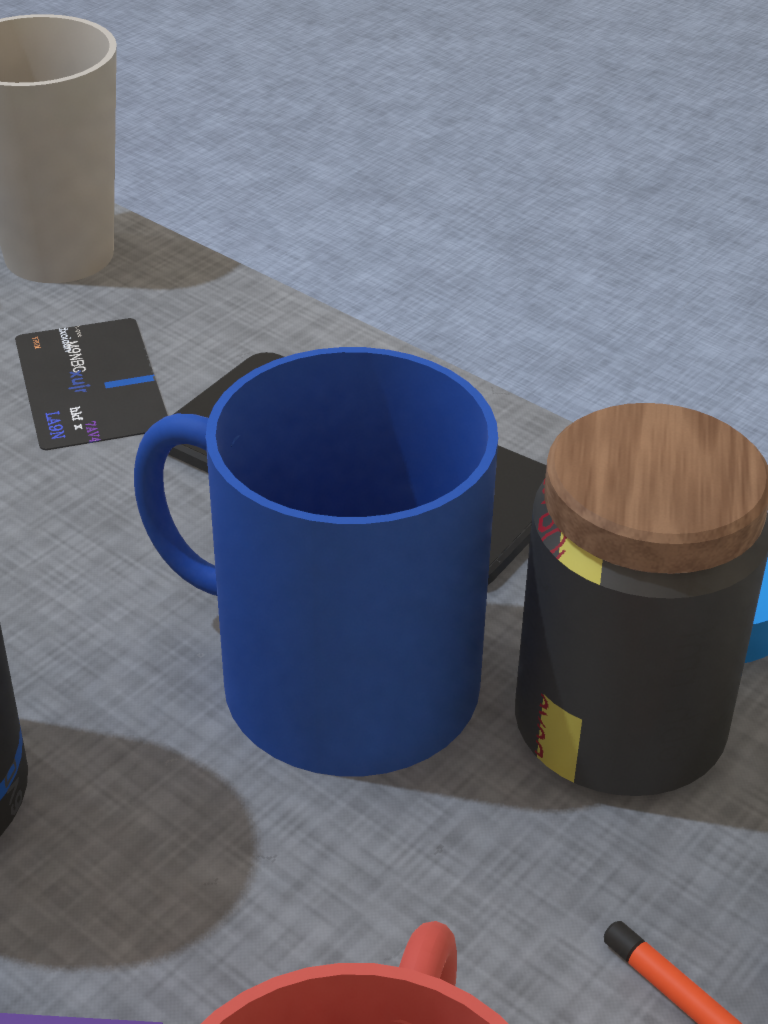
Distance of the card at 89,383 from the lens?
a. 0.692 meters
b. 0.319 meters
a. 0.692 meters
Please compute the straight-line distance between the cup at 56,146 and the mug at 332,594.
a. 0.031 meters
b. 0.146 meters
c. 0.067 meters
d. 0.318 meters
d. 0.318 meters
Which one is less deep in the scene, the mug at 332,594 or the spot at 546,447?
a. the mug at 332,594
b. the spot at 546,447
a. the mug at 332,594
